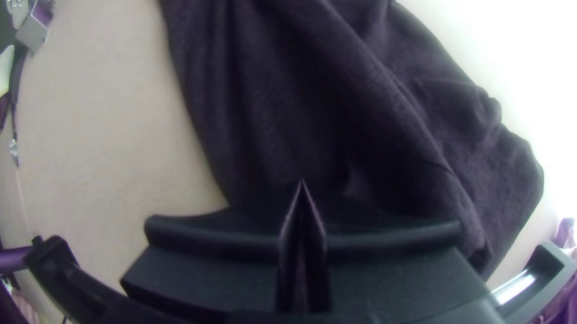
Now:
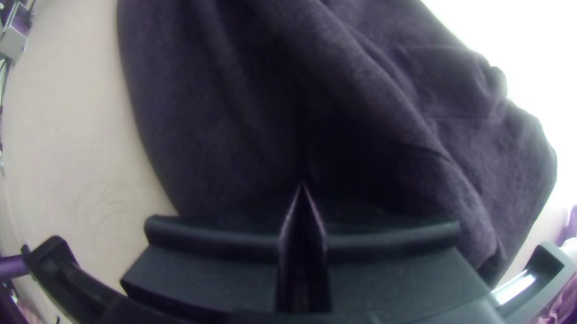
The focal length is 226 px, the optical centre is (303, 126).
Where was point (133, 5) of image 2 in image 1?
[181, 16]
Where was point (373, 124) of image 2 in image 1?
[401, 146]
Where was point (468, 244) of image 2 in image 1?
[463, 235]
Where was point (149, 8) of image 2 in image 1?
[199, 22]
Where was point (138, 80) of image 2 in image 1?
[192, 91]
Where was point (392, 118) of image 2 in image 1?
[415, 142]
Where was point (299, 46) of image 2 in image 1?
[350, 82]
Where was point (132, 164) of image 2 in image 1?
[185, 167]
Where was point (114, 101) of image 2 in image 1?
[164, 107]
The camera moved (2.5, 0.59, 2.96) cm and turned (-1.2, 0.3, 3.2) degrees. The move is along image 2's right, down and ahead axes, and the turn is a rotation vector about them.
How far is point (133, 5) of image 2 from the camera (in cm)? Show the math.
Same point in image 1: (181, 16)
Lens distortion: too large to triangulate
Estimated depth ≈ 11.7 cm
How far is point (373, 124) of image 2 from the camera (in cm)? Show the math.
Same point in image 1: (401, 146)
Lens distortion: too large to triangulate
Estimated depth ≈ 8.0 cm
